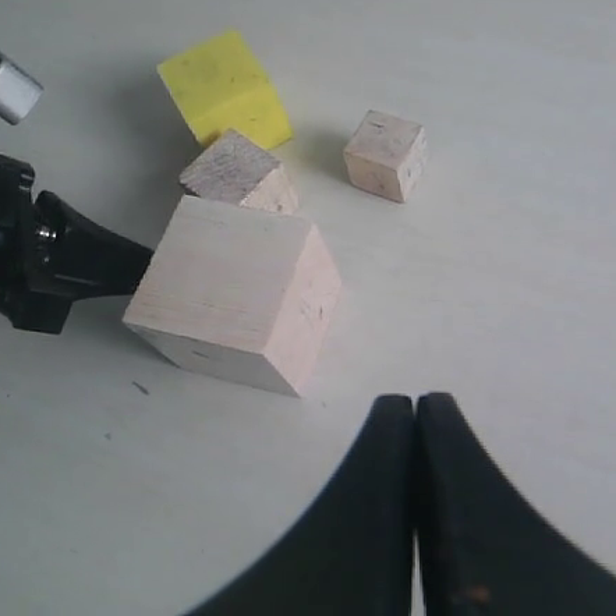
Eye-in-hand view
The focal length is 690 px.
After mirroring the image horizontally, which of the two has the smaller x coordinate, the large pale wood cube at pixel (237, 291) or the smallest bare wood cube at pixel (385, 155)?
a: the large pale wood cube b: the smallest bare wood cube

b: the smallest bare wood cube

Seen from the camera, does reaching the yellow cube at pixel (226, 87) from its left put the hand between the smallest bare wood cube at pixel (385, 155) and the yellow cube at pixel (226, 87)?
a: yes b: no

b: no

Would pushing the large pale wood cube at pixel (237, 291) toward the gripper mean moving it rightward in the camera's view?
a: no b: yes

b: yes

